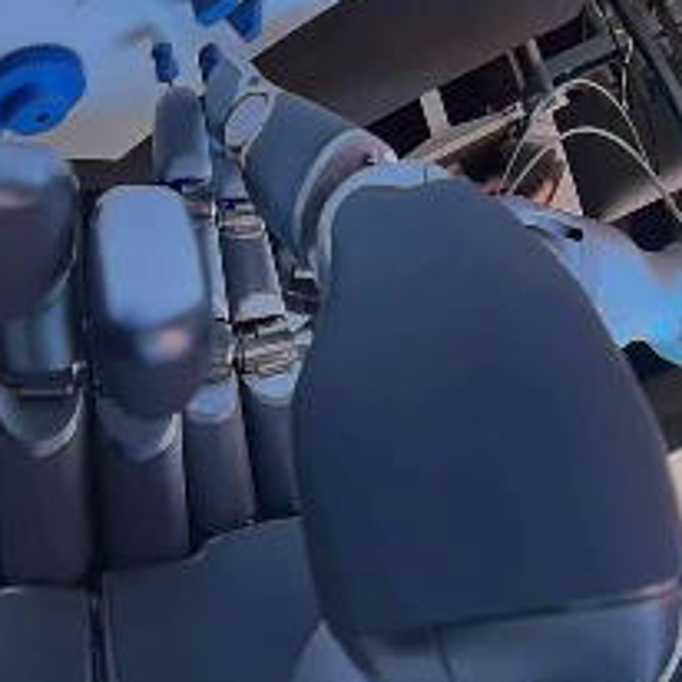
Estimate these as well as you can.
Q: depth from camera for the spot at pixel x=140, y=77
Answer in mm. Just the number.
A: 254
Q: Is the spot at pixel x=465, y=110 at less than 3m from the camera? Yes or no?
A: Yes.
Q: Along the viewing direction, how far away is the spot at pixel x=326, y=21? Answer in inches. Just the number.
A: 11.8
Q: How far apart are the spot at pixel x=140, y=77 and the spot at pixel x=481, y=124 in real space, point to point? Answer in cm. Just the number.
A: 146.7
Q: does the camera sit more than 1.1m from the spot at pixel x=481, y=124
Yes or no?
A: Yes.
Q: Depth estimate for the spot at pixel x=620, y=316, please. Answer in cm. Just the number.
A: 37.0
